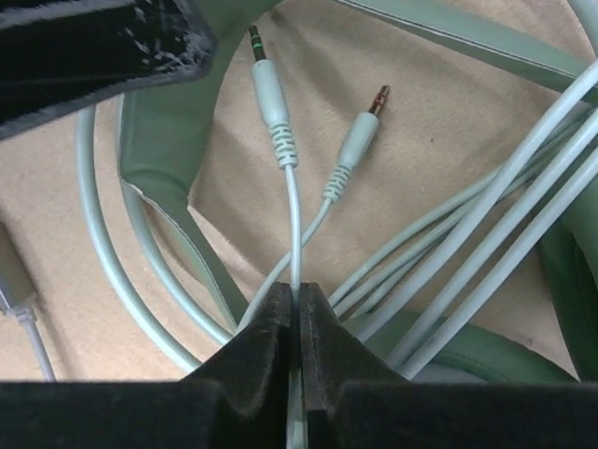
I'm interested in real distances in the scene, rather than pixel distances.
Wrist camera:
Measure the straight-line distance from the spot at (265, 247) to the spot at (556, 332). Approximately 5.0 in.
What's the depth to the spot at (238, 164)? Approximately 7.6 in.
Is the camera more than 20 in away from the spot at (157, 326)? No.
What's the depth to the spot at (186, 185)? 7.3 in.
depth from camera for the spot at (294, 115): 7.4 in.
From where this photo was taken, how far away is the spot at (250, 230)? 8.0 in.
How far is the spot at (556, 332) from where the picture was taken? Looks like 8.3 in.
